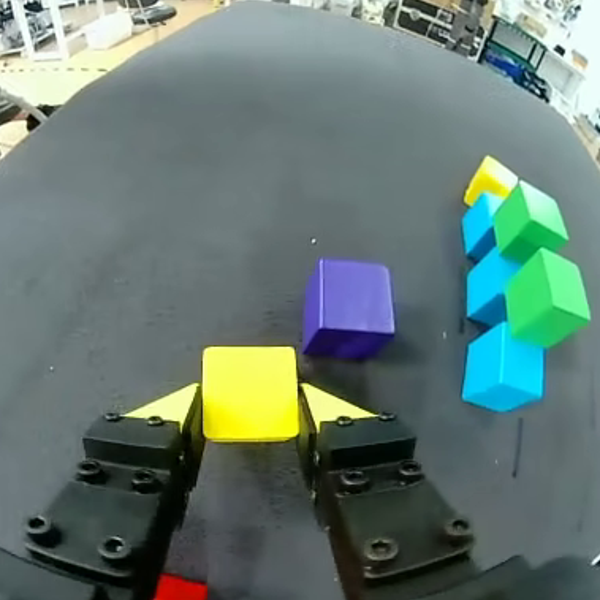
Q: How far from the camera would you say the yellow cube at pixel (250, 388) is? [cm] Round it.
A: 10 cm
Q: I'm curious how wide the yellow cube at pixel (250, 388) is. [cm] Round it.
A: 3 cm
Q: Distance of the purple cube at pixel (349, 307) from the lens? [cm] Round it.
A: 12 cm
